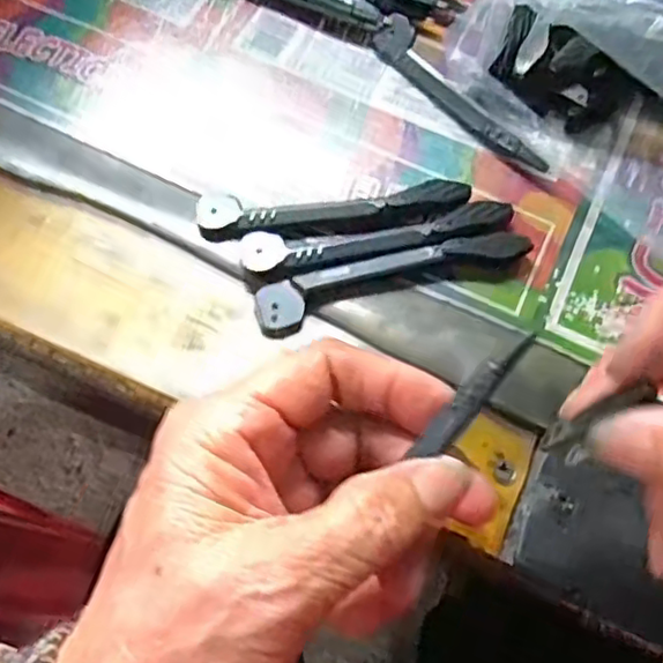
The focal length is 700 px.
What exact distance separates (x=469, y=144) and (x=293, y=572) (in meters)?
0.205

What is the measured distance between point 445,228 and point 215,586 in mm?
163

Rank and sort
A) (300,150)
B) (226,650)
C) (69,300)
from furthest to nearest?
(300,150)
(69,300)
(226,650)

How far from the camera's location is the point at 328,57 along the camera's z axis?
0.316 m

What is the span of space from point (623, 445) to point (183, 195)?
18.9 cm

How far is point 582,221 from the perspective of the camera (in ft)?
0.938

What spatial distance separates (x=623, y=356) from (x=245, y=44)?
0.228m

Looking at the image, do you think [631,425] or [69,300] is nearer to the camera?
[631,425]

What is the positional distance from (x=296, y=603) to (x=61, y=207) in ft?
0.614

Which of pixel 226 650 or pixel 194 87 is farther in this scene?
pixel 194 87

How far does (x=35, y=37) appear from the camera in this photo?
312 mm

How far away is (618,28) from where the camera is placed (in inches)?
10.88

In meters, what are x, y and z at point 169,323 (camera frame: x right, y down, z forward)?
(-0.059, -0.003, 0.256)

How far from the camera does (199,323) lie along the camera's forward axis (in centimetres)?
25.7

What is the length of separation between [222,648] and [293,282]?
13.7cm

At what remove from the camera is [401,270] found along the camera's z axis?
0.868ft

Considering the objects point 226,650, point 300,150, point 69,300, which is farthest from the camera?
point 300,150

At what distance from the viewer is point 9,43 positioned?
12.19 inches

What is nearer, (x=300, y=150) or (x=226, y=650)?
(x=226, y=650)

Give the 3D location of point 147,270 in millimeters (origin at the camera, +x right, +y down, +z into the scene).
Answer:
(-70, -23, 266)

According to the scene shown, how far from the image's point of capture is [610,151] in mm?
302

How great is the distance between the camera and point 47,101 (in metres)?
0.298

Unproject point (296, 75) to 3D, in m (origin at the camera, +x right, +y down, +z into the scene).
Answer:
(-0.016, -0.113, 0.312)
